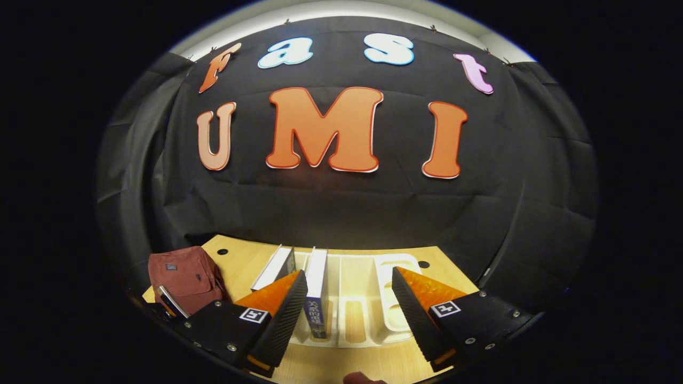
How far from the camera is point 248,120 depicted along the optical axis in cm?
48.0

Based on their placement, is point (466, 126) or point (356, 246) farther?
point (356, 246)

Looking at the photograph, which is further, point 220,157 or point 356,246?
point 356,246

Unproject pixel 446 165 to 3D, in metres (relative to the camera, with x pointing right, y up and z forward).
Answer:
(0.361, 0.125, 0.515)

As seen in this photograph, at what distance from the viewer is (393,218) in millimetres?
626

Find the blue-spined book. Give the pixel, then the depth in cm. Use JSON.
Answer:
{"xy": [317, 298], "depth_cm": 19.6}

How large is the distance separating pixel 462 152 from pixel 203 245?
1193mm

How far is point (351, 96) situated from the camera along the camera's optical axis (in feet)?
1.467

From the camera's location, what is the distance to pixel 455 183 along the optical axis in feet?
1.799

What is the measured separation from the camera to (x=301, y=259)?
1.270ft

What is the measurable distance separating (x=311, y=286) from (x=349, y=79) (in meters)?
0.628

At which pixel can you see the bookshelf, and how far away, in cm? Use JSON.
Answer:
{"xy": [367, 325], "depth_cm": 30.6}

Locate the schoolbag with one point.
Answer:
[184,277]

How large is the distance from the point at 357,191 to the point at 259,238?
0.505 meters

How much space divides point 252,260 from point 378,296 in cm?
51.5

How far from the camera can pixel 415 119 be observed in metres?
0.466

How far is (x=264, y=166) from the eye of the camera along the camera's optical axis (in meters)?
0.537

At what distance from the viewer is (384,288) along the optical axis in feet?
0.939

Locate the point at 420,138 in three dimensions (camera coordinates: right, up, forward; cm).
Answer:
(25.0, 21.3, 48.8)

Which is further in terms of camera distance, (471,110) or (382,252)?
(382,252)
